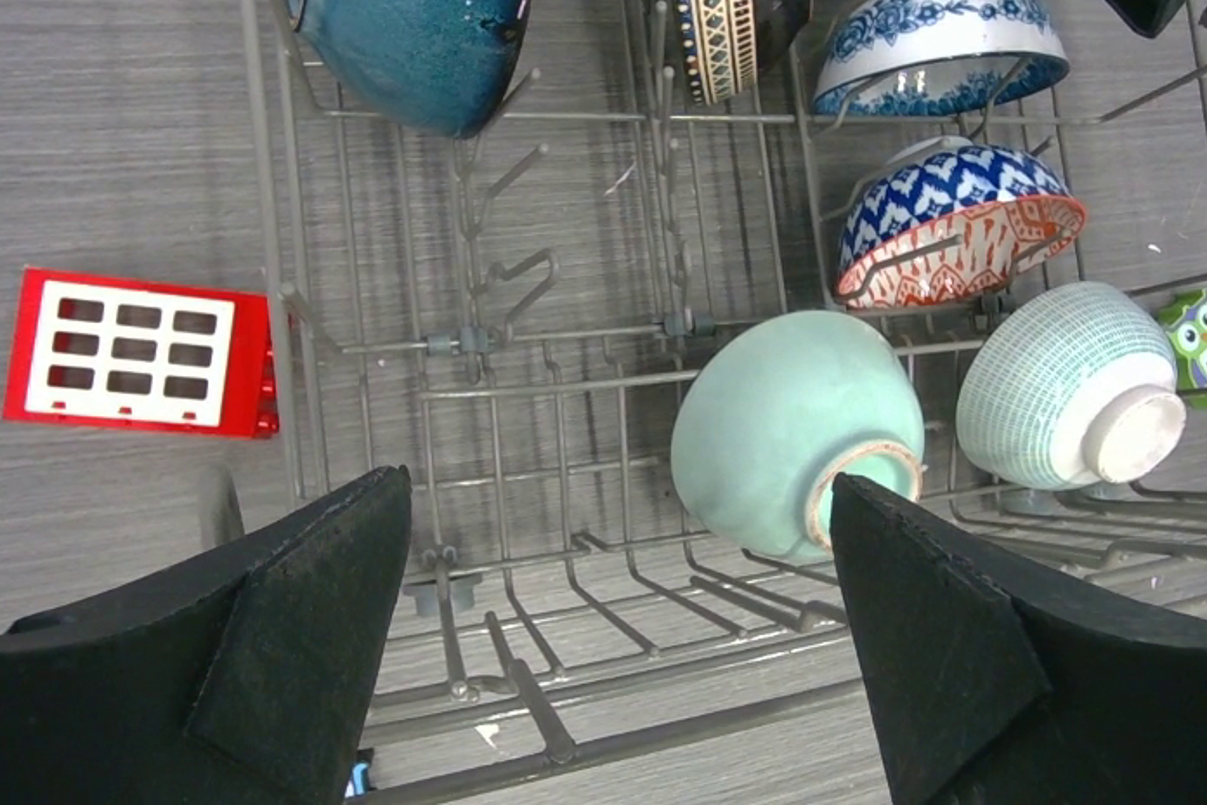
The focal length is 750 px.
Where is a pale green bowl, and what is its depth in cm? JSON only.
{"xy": [802, 413], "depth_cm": 30.2}
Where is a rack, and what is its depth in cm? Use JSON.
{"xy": [434, 274], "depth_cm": 38.0}
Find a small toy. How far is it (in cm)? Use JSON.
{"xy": [1206, 340], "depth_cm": 48.1}
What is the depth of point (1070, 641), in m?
0.07
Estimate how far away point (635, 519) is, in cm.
39.7
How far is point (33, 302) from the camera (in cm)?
30.7
